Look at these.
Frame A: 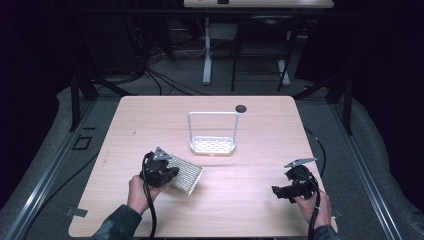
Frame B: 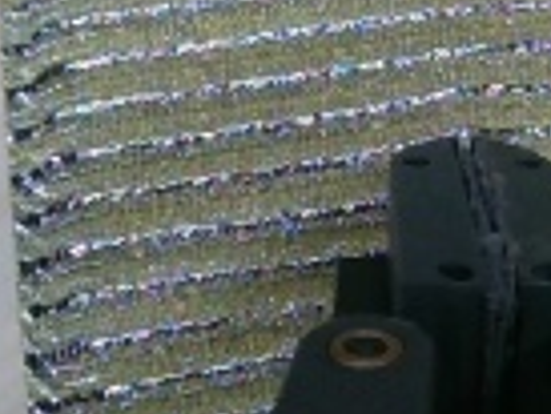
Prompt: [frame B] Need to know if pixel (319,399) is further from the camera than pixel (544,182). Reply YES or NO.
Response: NO

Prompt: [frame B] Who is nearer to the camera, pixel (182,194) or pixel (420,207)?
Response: pixel (420,207)

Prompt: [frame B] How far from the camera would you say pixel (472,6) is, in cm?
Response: 12.8

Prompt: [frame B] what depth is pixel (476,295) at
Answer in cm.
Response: 7.9

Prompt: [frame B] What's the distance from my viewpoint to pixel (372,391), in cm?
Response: 6.9

